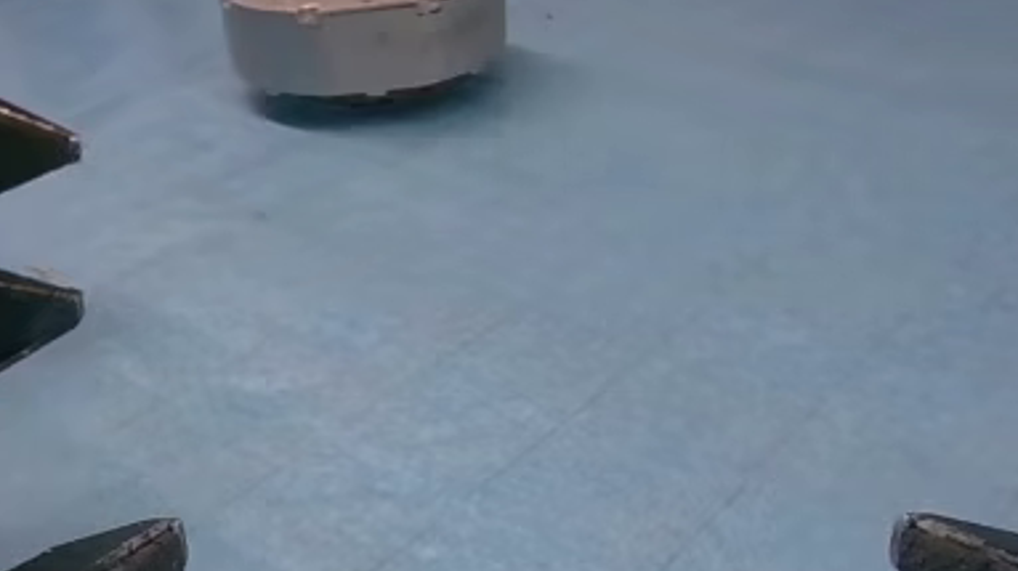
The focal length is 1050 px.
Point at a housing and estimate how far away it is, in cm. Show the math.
Position in the image: (362, 14)
Endpoints: (221, 11), (503, 11)
Size in the image = 503 - 221 = 282 px
Real size ~ 9.7 cm
Distance from the camera = focal length * real size / size in the image = 1050 * 9.7 / 282 = 36.1 cm
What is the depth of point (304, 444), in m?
0.23
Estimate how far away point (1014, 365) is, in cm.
23.0
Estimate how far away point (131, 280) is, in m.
0.29
